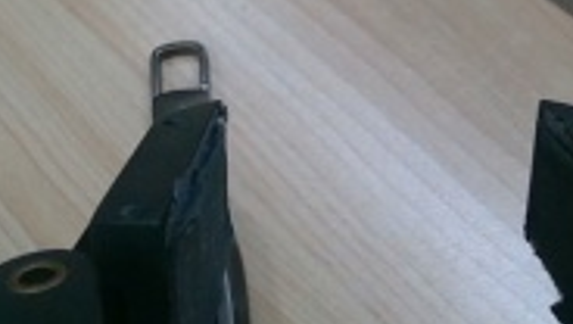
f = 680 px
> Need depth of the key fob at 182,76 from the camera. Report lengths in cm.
25.9 centimetres
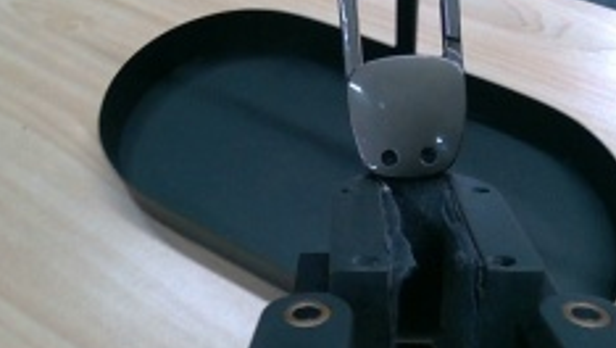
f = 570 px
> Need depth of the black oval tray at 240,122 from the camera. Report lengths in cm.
35.5 centimetres
